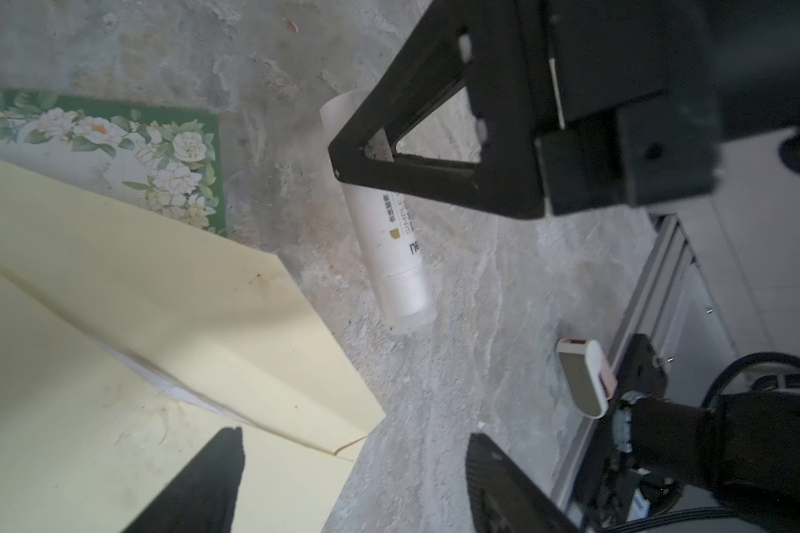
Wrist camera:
Q1. If a box is put right beside the pale yellow envelope at (x=37, y=439) on its left-hand side in the picture, is it horizontally closer to the white glue stick at (x=376, y=209) than the pale yellow envelope at (x=37, y=439) is?
A1. No

Q2. If a scanner moves across this frame left to right, which of the white glue stick at (x=376, y=209) or the pale yellow envelope at (x=37, y=439) gets scanned earlier?
A2. The pale yellow envelope

Q3. If rows were numbered upward starting from the bottom edge, which of the pale yellow envelope at (x=37, y=439) or the white glue stick at (x=376, y=209) would be in a higher-numbered row?
A3. The white glue stick

